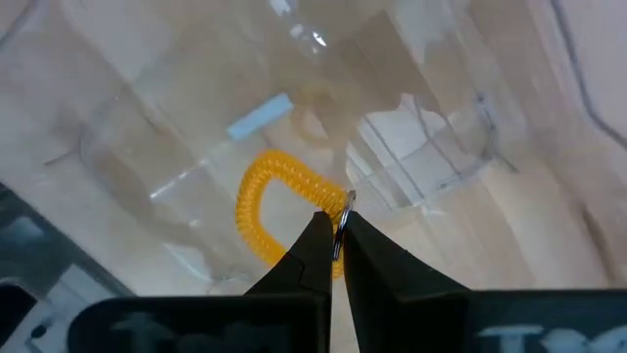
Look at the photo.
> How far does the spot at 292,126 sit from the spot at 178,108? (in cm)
6.8 cm.
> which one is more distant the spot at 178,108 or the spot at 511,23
The spot at 178,108.
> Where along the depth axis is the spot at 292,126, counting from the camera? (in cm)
18.1 cm.
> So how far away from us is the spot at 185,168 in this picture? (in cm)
20.3 cm.
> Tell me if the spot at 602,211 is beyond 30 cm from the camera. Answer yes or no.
No.
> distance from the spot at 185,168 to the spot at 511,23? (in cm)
19.3 cm.
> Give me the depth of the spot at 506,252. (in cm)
19.9 cm.
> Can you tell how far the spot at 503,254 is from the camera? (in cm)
20.1 cm.
